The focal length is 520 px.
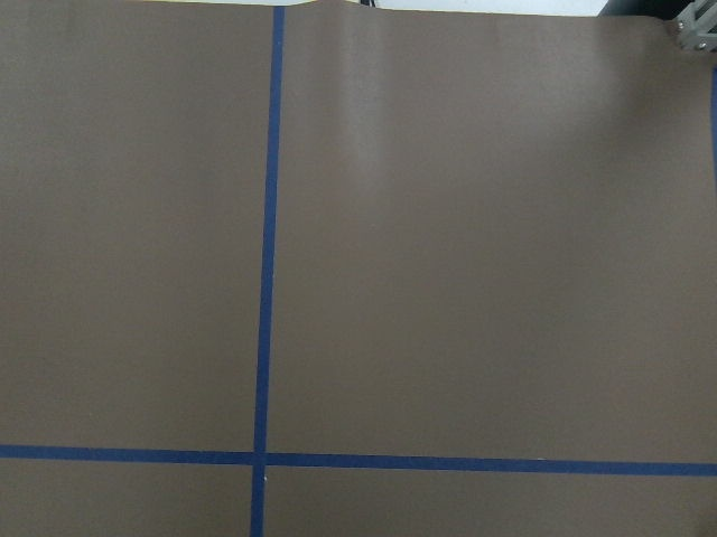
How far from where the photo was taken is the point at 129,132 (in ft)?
1.49

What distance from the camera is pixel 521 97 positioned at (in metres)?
0.46

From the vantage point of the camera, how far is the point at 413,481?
1.370 feet

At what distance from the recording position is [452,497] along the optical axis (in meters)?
0.42

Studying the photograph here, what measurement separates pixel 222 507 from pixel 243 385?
0.10m

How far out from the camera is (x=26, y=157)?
449 millimetres

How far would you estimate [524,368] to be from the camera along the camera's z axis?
1.415 feet

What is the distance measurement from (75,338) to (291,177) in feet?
0.73

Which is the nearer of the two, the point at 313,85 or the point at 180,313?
the point at 180,313

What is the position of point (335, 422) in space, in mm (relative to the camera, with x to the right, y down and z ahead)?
(-19, 124, 423)

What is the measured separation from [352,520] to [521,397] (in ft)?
0.55

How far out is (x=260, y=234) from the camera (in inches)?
17.45

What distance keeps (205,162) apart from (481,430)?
1.063 ft

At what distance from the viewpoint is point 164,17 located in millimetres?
469

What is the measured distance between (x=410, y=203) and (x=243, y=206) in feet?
0.47

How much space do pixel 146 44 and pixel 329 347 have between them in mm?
317

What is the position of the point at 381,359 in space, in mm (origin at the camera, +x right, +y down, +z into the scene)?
(19, 74, 430)

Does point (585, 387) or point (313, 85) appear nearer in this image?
point (585, 387)

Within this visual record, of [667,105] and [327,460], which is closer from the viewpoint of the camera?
[327,460]

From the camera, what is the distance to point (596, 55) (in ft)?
1.55

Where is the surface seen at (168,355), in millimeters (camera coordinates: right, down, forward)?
(-156, 70, 428)
